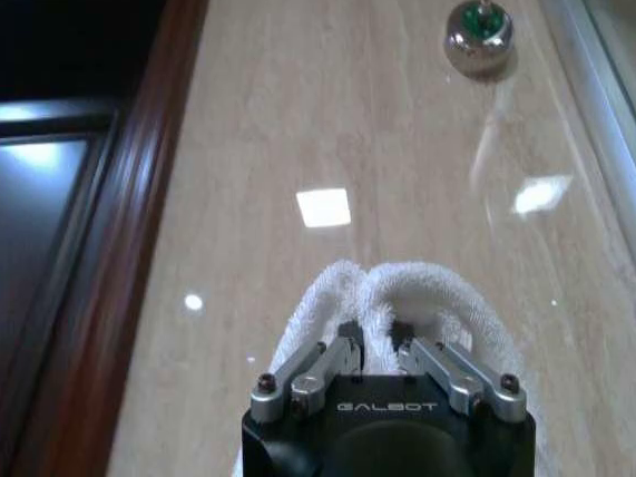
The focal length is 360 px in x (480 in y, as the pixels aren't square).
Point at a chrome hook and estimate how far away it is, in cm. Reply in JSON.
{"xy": [478, 38], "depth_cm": 40.9}
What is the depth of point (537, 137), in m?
0.38
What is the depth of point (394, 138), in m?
0.40
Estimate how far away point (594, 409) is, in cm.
28.4
